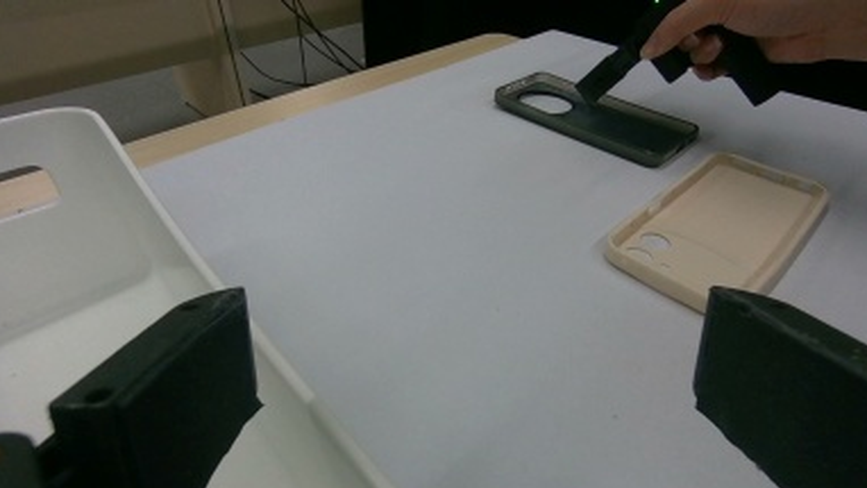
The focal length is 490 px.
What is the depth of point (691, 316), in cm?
26.0
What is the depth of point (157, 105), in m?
2.040
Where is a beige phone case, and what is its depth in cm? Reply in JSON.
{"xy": [720, 232], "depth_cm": 31.3}
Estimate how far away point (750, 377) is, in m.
0.081
